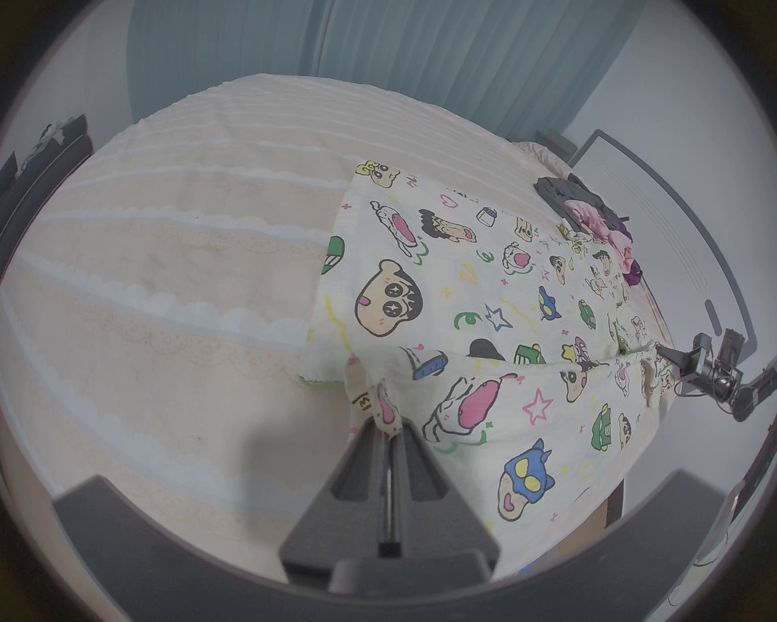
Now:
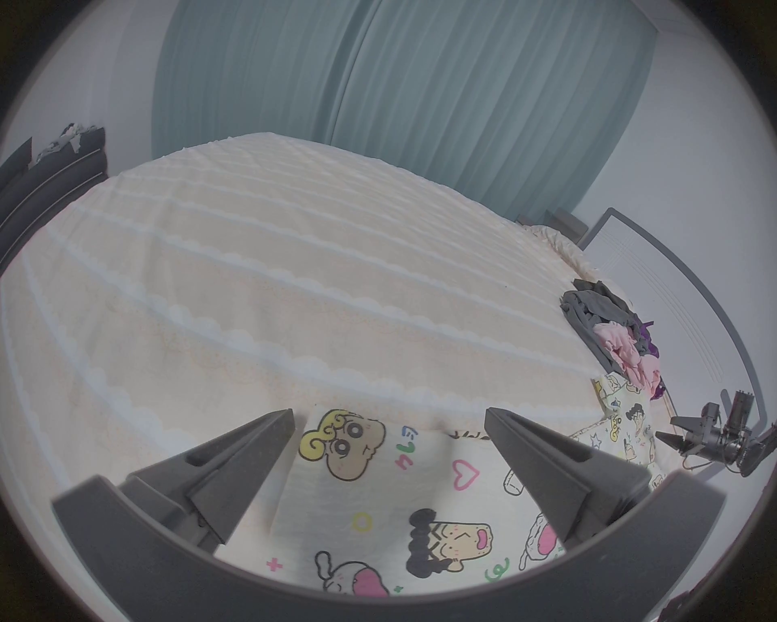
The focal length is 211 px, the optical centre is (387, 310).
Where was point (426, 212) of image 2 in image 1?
[414, 116]
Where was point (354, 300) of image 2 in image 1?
[371, 140]
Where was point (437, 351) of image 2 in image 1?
[425, 163]
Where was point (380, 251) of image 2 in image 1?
[382, 127]
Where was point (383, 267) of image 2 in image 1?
[386, 133]
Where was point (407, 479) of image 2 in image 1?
[414, 192]
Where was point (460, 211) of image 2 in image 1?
[446, 120]
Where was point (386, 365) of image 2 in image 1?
[395, 160]
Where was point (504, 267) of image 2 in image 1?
[481, 152]
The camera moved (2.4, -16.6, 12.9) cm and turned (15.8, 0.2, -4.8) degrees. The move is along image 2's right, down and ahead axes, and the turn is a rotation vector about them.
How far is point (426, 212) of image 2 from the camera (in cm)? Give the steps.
Match in image 1: (414, 116)
Lens distortion: too large to triangulate
Estimated depth ≈ 46.8 cm
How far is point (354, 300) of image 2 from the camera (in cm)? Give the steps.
Match in image 1: (371, 140)
Lens distortion: too large to triangulate
Estimated depth ≈ 19.5 cm
